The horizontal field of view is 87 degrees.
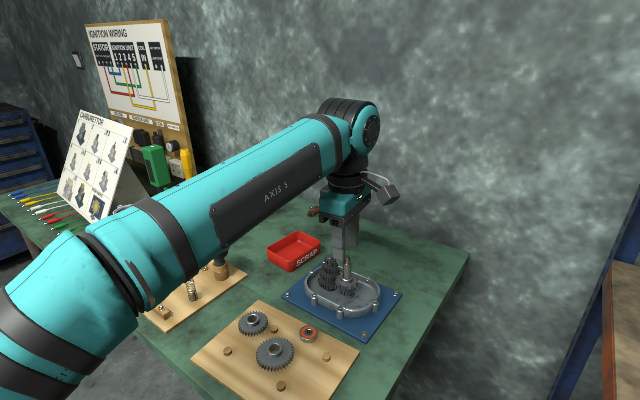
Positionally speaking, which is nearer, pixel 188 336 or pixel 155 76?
pixel 188 336

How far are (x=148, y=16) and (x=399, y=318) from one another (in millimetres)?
1336

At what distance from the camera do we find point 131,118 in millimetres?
1289

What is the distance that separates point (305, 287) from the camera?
0.679 m

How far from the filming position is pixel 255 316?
62.2 centimetres

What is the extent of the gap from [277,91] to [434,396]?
42.21 inches

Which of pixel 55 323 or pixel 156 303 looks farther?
pixel 156 303

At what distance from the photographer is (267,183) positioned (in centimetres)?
37.6

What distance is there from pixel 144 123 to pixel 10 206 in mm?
491

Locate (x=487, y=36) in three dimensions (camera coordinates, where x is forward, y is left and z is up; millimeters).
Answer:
(644, -318, 310)

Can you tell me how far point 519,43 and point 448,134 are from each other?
0.210 metres

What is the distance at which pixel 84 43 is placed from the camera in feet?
5.318

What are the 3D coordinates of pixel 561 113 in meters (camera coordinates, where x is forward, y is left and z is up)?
(0.619, -0.441, 0.158)

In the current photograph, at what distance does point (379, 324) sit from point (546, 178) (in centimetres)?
43.7

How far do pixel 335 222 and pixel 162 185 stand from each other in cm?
57.7

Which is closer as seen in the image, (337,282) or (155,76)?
(337,282)

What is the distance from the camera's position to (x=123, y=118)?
133.0cm

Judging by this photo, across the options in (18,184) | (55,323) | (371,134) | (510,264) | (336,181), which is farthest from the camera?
(18,184)

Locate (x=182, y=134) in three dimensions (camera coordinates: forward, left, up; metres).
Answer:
(1.119, 0.454, 0.216)

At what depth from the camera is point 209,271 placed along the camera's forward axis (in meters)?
0.765

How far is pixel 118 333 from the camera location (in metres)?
0.278

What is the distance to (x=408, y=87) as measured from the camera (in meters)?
0.769

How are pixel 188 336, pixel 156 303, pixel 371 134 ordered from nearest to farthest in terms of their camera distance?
pixel 156 303 → pixel 371 134 → pixel 188 336
